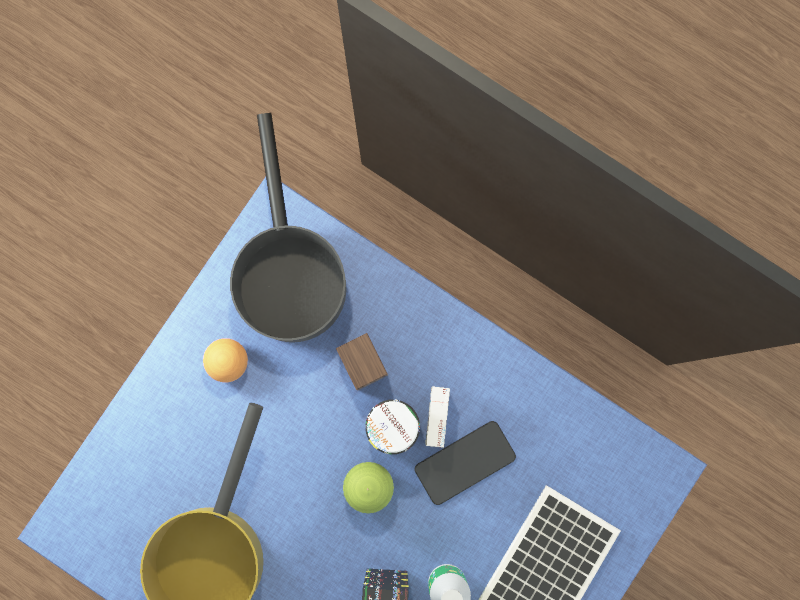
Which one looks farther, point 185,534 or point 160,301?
point 160,301

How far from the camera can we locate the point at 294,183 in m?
2.879

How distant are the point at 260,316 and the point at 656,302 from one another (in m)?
0.760

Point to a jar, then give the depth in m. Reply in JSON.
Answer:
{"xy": [392, 427], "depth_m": 1.821}

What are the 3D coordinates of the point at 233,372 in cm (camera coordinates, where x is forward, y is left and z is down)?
(187.3, 24.8, 10.8)

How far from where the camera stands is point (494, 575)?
1.890 meters

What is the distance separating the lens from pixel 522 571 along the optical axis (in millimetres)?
1886

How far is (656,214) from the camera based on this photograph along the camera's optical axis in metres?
1.733

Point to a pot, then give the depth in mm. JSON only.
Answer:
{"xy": [208, 543], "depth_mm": 1902}

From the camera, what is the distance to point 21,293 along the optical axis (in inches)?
112.44

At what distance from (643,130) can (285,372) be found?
4.296 ft

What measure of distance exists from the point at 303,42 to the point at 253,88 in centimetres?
15.8

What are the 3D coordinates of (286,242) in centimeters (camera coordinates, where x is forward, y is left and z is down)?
(194.3, 17.5, -8.9)

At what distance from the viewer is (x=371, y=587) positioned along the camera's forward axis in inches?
66.95

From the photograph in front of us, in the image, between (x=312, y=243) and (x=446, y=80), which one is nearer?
(x=446, y=80)

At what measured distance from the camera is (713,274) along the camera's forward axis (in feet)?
6.042

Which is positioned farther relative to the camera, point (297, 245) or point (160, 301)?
point (160, 301)

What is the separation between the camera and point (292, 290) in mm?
1936

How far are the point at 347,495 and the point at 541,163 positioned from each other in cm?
56.9
